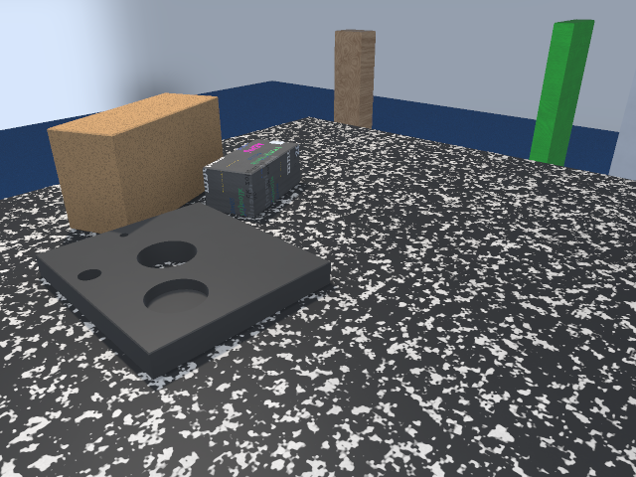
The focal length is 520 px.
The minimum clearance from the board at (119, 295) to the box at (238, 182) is 15 millimeters.
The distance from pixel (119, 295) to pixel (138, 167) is 111 millimeters.
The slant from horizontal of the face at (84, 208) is 90°.
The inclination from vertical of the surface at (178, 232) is 90°.
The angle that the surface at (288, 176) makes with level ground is 90°.
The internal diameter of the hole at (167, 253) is 32 millimeters.
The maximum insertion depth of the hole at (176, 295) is 6 millimeters.
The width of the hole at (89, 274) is 12 millimeters.
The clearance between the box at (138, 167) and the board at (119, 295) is 6 millimeters.
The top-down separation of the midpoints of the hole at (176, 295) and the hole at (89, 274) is 54 millimeters.
